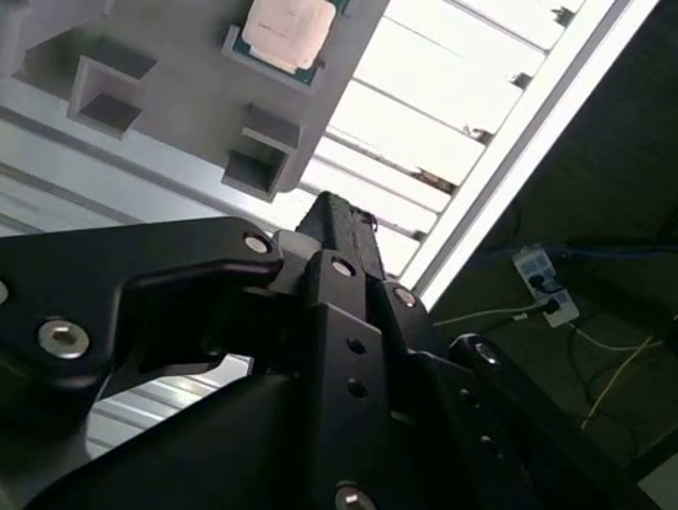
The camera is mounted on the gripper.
What is the depth value of point x=670, y=224?
A: 1318 mm B: 835 mm
A
From this vantage point, how far off is the cpu at x=289, y=12?
A: 306 mm B: 144 mm
A
farther from camera: point x=148, y=494 than point x=128, y=189?
A: Yes B: No
B
If I'm looking through this camera, how far away is point x=527, y=246?
A: 1331 mm B: 2775 mm C: 1922 mm
A
Need to know the nearer one: point x=331, y=343 or point x=54, y=48.
A: point x=331, y=343 B: point x=54, y=48
A
How far away does point x=129, y=294 sit from the point where this was shot?
A: 84 mm B: 41 mm
A
